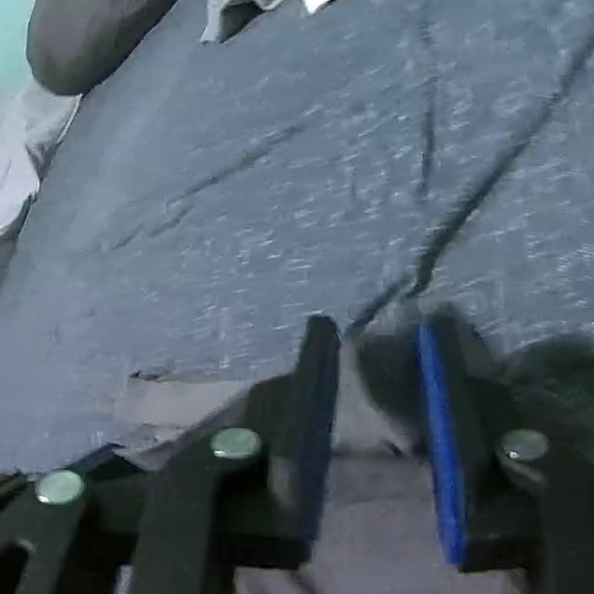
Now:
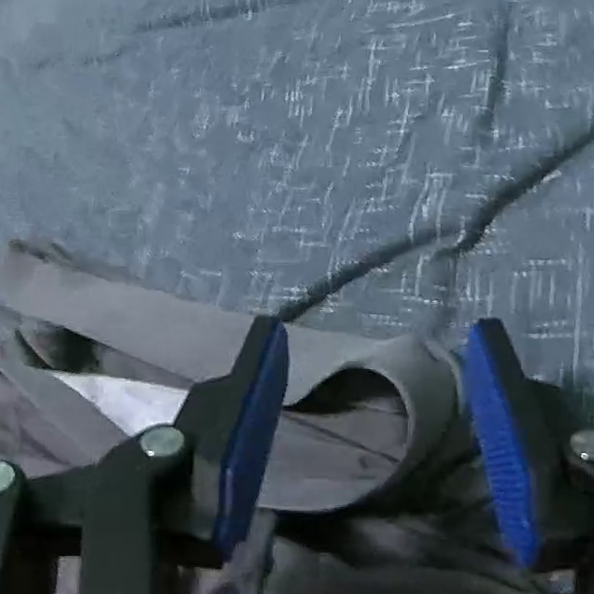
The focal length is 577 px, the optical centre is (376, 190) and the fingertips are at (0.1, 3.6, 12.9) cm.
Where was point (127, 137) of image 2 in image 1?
[197, 280]
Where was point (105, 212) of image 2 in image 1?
[192, 340]
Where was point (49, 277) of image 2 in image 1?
[163, 392]
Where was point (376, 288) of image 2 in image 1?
[370, 335]
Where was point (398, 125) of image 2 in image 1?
[369, 213]
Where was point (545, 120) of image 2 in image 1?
[462, 173]
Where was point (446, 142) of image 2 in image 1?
[399, 215]
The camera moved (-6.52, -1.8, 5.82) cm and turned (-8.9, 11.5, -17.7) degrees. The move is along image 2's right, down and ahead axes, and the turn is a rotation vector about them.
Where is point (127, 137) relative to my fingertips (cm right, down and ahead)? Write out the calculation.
In image 1: (197, 280)
Lens distortion: too large to triangulate
Depth by eye ≈ 29.7 cm
Right of the camera ≈ -13.8 cm
Down from the camera ≈ -2.9 cm
From the fingertips = (right, down, depth) - fingertips = (-13.8, -2.9, 29.7) - (0.1, 3.6, 12.9) = (-13.9, -6.5, 16.8) cm
Is that point where the fingertips would close? no
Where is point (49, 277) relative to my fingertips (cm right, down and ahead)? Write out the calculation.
In image 1: (163, 392)
Lens distortion: too large to triangulate
Depth by eye ≈ 24.0 cm
Right of the camera ≈ -15.5 cm
Down from the camera ≈ 4.1 cm
From the fingertips = (right, down, depth) - fingertips = (-15.5, 4.1, 24.0) - (0.1, 3.6, 12.9) = (-15.6, 0.5, 11.1) cm
Is that point where the fingertips would close? no
